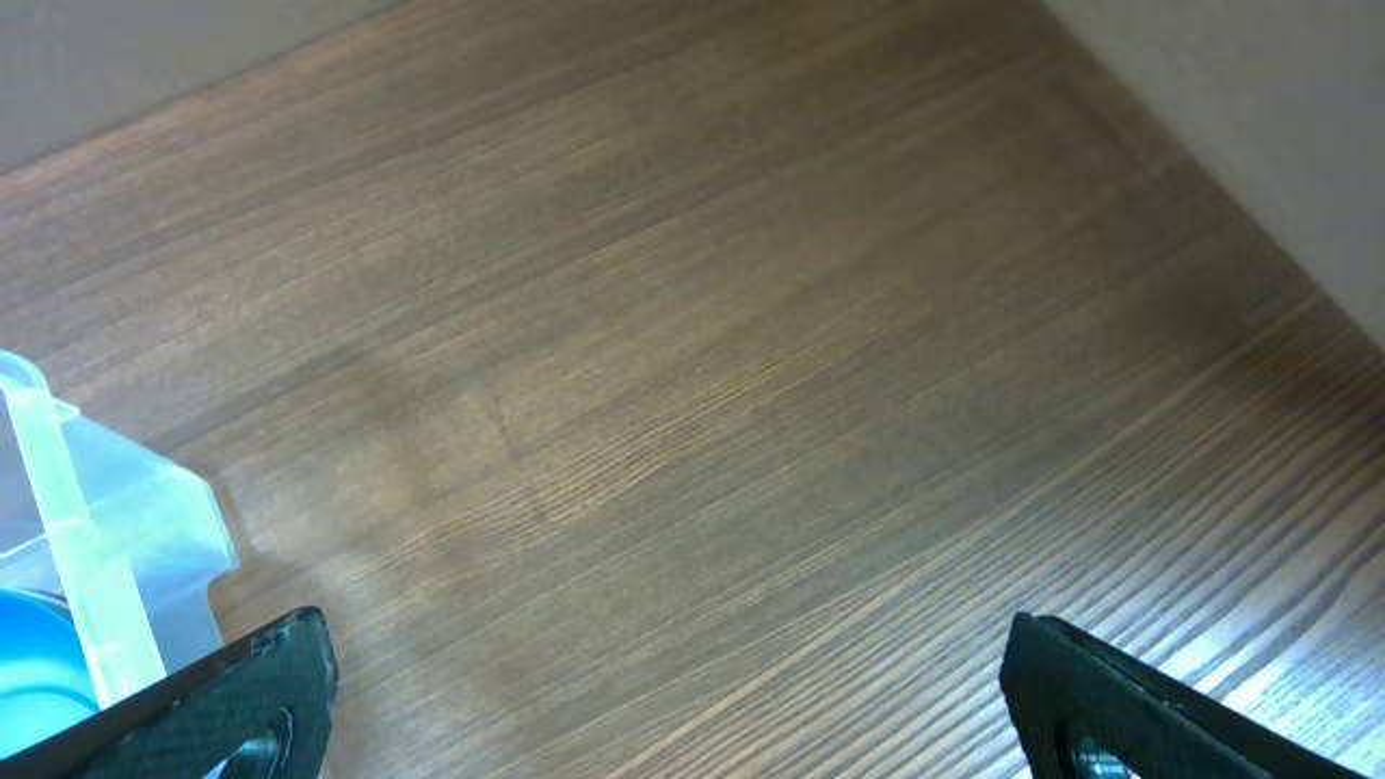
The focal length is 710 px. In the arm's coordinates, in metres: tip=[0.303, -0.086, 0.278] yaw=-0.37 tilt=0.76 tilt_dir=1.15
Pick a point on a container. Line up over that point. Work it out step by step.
Container: pixel (70, 496)
Spot straight below the gripper: (662, 634)
Offset right in the picture ≈ -0.215 m
Offset up in the picture ≈ 0.044 m
Picture right, in the arm's axes = (cos(yaw), sin(yaw)) = (cos(-0.37), sin(-0.37)) = (0.932, -0.362)
Picture up, in the arm's axes = (-sin(yaw), cos(yaw)) = (0.362, 0.932)
Move = offset right · picture right + offset up · picture up = -0.215 · (0.932, -0.362) + 0.044 · (0.362, 0.932) = (-0.184, 0.119) m
New position = tip + move = (0.303, -0.086) + (-0.184, 0.119) = (0.119, 0.033) m
Distance to move = √((-0.184)² + 0.119²) = 0.219 m
Lined up already (within 0.02 m)? 0.219 ≥ 0.02, so no
